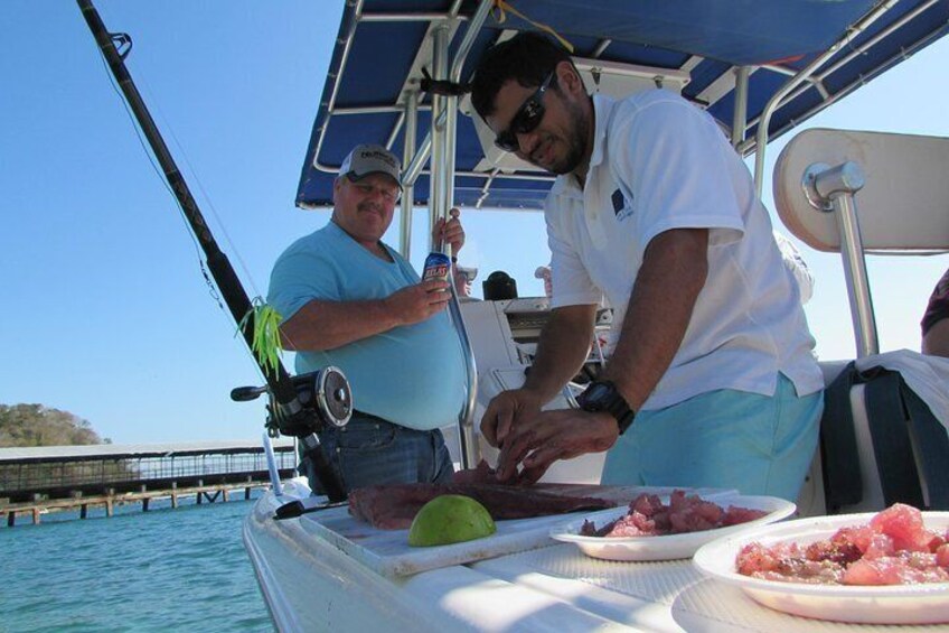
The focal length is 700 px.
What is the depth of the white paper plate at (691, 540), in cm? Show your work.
Opposite edges: (553, 540), (796, 507)
Physical size ~ 29.1 cm
Apparent size = sqrt((796 - 553)**2 + (540 - 507)**2) = 245 px
Depth = focal length * physical size / apparent size = 700 * 29.1 / 245 = 83.1 cm
